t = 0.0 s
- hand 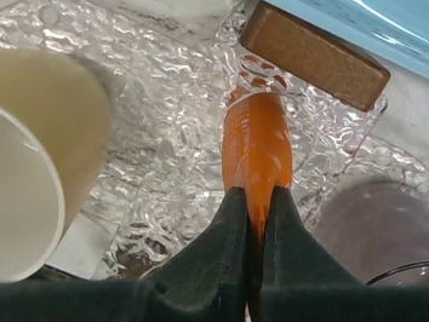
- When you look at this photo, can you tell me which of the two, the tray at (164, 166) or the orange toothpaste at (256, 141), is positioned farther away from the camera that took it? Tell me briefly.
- The tray is farther.
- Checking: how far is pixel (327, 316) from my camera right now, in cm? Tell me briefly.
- That's 3.2 centimeters.
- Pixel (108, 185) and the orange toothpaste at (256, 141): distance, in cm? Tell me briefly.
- I get 15.1 centimeters.
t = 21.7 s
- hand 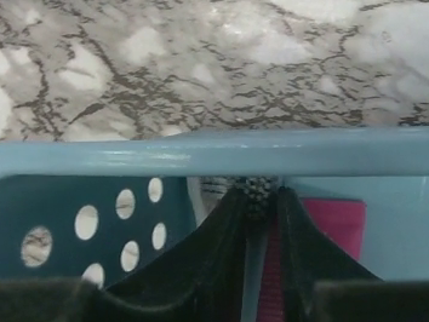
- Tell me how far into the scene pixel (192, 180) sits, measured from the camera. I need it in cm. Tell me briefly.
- It's about 16.6 centimeters away.
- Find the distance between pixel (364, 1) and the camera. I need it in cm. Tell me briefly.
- Its depth is about 13.5 centimeters.
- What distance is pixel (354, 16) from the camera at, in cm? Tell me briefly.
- Around 13.7 centimeters.
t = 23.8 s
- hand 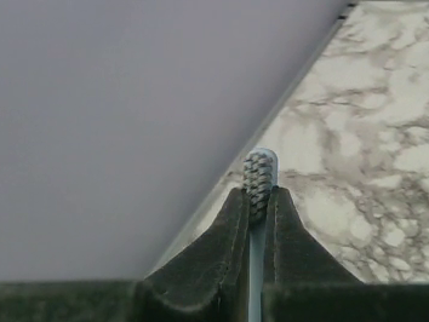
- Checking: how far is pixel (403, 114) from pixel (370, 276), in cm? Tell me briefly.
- Somewhere around 21.3 centimeters.
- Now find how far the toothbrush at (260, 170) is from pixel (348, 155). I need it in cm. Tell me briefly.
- I get 48.3 centimeters.
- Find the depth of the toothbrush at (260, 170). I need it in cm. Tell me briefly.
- The camera is 13.7 centimeters from the toothbrush at (260, 170).
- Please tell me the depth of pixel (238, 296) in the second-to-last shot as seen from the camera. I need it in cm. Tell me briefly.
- Pixel (238, 296) in the second-to-last shot sits about 11.3 centimeters away.
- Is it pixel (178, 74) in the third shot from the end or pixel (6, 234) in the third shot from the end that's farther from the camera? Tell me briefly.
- That's pixel (178, 74) in the third shot from the end.
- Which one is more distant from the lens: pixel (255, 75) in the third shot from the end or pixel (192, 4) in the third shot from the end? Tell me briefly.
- It's pixel (192, 4) in the third shot from the end.
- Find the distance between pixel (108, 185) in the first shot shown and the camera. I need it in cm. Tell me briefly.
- Estimated at 29.1 centimeters.
